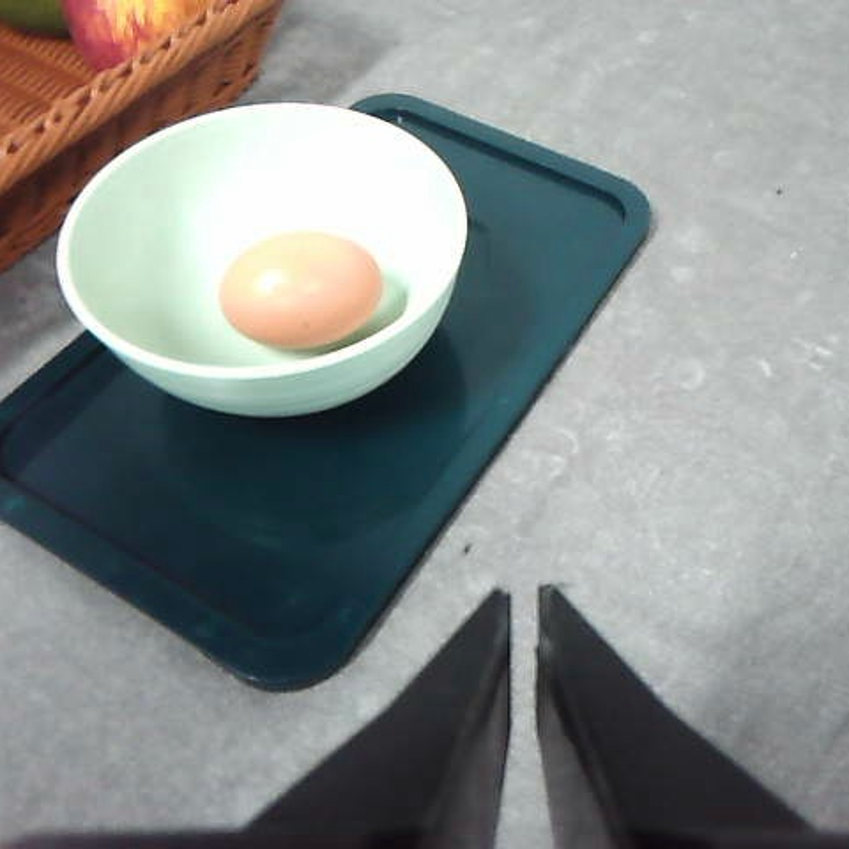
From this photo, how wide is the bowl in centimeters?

About 12.7 cm.

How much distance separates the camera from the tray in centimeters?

30.7 cm, roughly.

